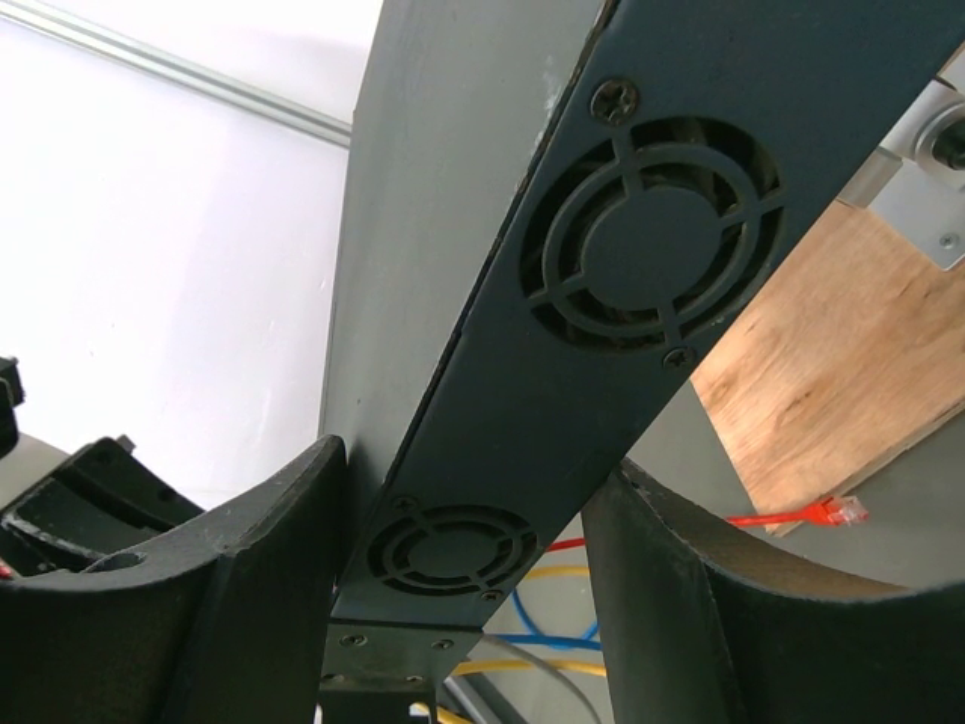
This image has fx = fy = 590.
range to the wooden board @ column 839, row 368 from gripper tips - 30cm
